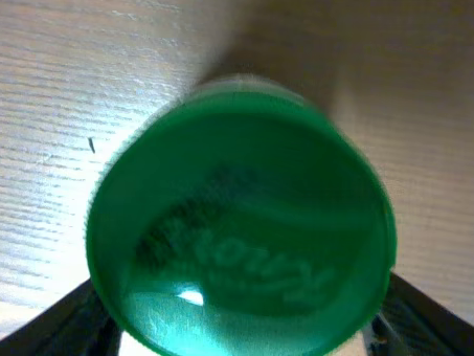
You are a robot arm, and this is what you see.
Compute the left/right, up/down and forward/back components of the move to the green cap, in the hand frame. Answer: right by 0.1 inches, then up by 1.1 inches, then back by 0.6 inches
